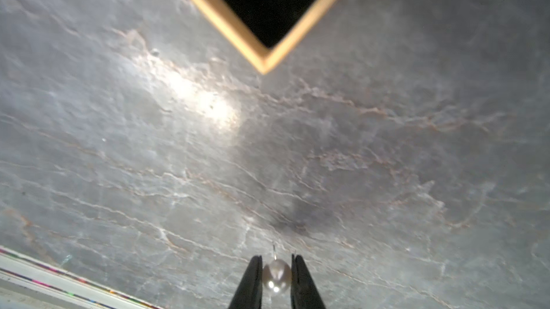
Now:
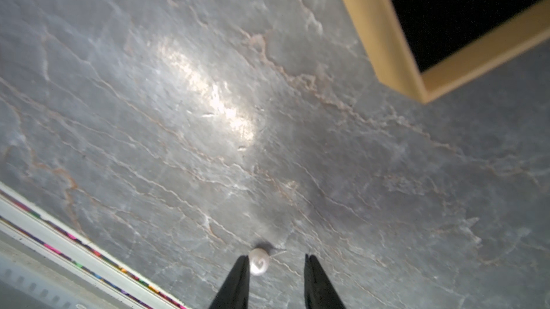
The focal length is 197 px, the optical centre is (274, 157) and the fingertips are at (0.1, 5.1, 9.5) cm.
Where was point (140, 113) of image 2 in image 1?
[55, 140]
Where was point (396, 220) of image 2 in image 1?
[348, 199]
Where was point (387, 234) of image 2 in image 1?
[344, 215]
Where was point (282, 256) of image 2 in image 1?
[247, 254]
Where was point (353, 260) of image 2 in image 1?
[318, 246]
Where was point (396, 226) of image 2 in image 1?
[349, 205]
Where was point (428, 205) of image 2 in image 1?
[376, 177]
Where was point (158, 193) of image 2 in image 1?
[106, 215]
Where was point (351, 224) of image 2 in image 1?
[303, 211]
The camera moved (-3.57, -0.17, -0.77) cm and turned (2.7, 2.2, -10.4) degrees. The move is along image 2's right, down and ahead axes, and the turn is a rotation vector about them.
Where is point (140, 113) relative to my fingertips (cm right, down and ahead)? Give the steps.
Match in image 1: (55, 140)
Lens distortion: small
Corrected for the turn = (55, 140) rotated by (-2.7, -2.2, 10.4) degrees = (45, 107)
Disparity in x = 45 - 140 = -95 px
Pixels from centre = 45 - 274 = -229 px
Depth = (focal length · move right - pixels from centre · move ahead) / disparity = (197 · (-3.57) - (-229) · (-0.77)) / (-95) = (-703.29 - 176.33) / (-95) = -879.62 / (-95) = 9.3 cm
Right of the camera ≈ -6.3 cm
Down from the camera ≈ -1.9 cm
Offset = (right, down, depth) - fingertips = (-6.3, -1.9, 9.3) - (0.1, 5.1, 9.5) = (-6.4, -7.0, -0.2) cm
Between the fingers? no
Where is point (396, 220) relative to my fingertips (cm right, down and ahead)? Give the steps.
Match in image 1: (348, 199)
Lens distortion: small
Corrected for the turn = (348, 199) rotated by (-2.7, -2.2, 10.4) degrees = (331, 220)
Disparity in x = 331 - 396 = -65 px
Pixels from centre = 331 - 274 = 57 px
Depth = (focal length · move right - pixels from centre · move ahead) / disparity = (197 · (-3.57) - 57 · (-0.77)) / (-65) = (-703.29 - (-43.89)) / (-65) = -659.4 / (-65) = 10.1 cm
Right of the camera ≈ 6.2 cm
Down from the camera ≈ 3.0 cm
Offset = (right, down, depth) - fingertips = (6.2, 3.0, 10.1) - (0.1, 5.1, 9.5) = (6.1, -2.1, 0.6) cm
Between the fingers? no
